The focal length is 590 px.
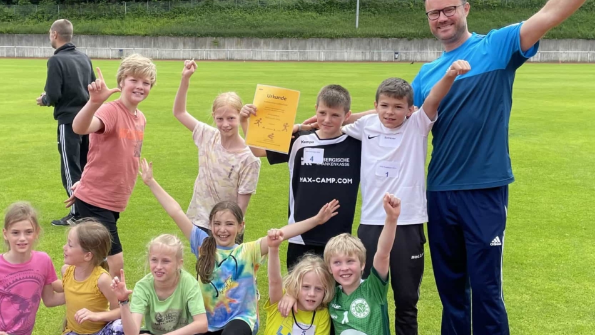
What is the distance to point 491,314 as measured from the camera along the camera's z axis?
3707 millimetres

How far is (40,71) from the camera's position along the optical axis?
3297cm

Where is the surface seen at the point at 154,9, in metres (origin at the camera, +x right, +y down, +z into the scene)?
(-15.89, -17.62, 65.69)

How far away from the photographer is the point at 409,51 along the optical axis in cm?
5558

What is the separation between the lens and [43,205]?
8.52 m

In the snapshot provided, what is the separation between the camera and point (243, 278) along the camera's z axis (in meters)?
4.07

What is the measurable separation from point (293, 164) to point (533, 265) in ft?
11.0

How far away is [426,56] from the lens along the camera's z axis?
55262 mm

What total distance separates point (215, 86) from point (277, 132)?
2085 centimetres

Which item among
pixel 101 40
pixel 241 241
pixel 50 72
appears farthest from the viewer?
pixel 101 40

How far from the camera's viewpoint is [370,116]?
13.7 feet

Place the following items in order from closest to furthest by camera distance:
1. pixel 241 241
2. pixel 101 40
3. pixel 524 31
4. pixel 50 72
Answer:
pixel 524 31, pixel 241 241, pixel 50 72, pixel 101 40

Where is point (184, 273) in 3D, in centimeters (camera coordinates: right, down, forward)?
(-76, 72, 394)

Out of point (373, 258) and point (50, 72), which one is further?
point (50, 72)

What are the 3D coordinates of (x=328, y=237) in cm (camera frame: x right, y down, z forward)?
(23, 51, 431)

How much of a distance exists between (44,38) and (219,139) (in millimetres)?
57803

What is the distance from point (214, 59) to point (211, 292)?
175 feet

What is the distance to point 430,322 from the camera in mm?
4974

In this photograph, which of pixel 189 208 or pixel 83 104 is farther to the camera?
pixel 83 104

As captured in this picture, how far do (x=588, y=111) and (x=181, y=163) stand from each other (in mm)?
13399

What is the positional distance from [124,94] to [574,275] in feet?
15.5

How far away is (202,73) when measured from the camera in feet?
108
